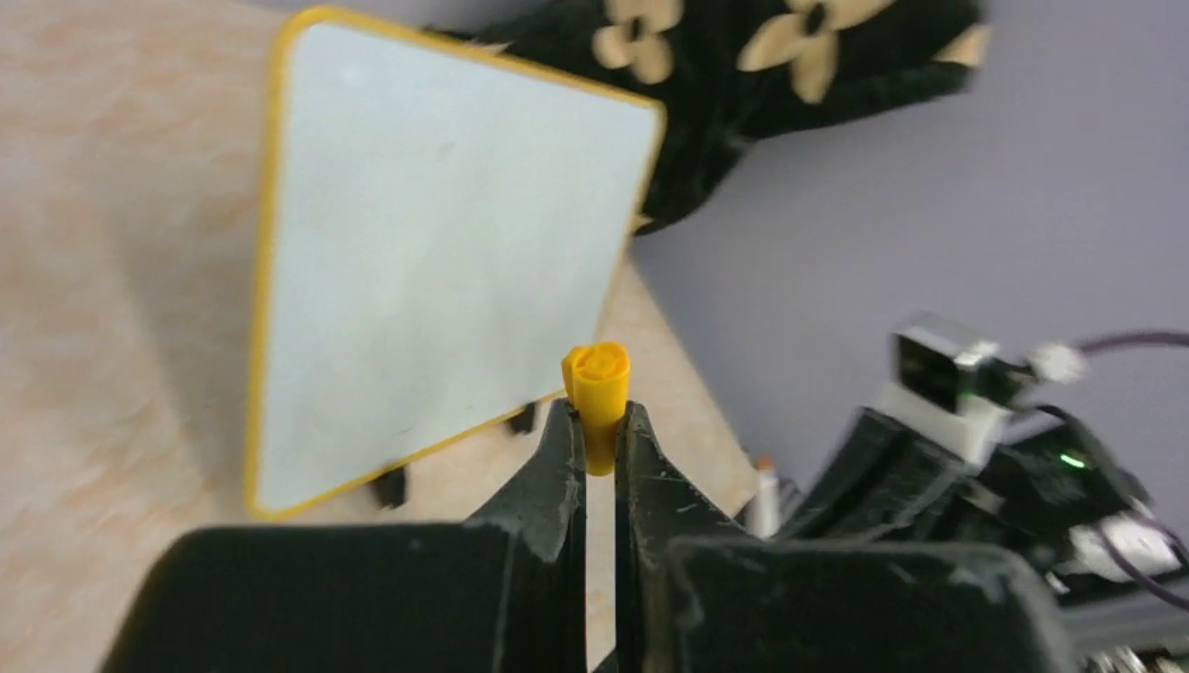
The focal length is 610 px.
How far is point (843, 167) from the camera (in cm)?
76.2
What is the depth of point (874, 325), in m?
0.783
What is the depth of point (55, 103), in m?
0.412
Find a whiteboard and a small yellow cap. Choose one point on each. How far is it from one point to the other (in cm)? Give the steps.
Whiteboard: at (460, 161), depth ≈ 35.4 cm
Small yellow cap: at (596, 365), depth ≈ 13.3 cm
Offset across the image ≈ 13.6 cm
Depth offset = 35.4 - 13.3 = 22.1 cm
Total distance = sqrt(offset across the image^2 + depth offset^2) = sqrt(13.6^2 + 22.1^2) = 25.9 cm
